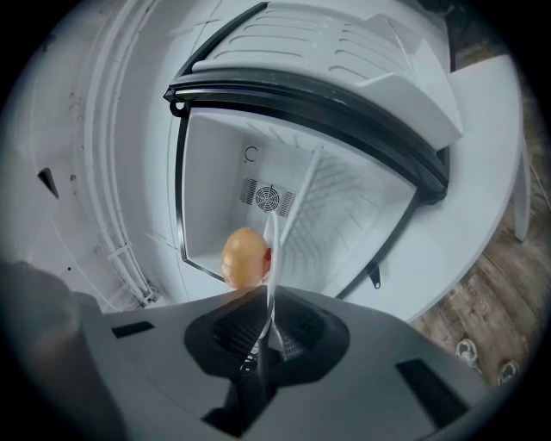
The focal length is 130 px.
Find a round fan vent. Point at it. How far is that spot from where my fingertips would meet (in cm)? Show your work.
Where the fingertips would meet: pixel (263, 283), depth ~ 10.7 cm
Round fan vent: pixel (267, 198), depth ~ 43.2 cm
Ahead = object depth - fingertip depth = 43.2 - 10.7 = 32.5 cm
Right of the fingertips ~ -0.8 cm
Down from the fingertips ~ -13.3 cm
Distance = sqrt(ahead**2 + right**2 + down**2) = sqrt(32.5**2 + (-0.8)**2 + (-13.3)**2) = 35.1 cm
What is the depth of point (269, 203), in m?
0.439
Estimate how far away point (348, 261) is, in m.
0.290
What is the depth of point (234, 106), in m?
0.154
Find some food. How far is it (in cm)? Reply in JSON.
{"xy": [245, 255], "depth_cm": 15.4}
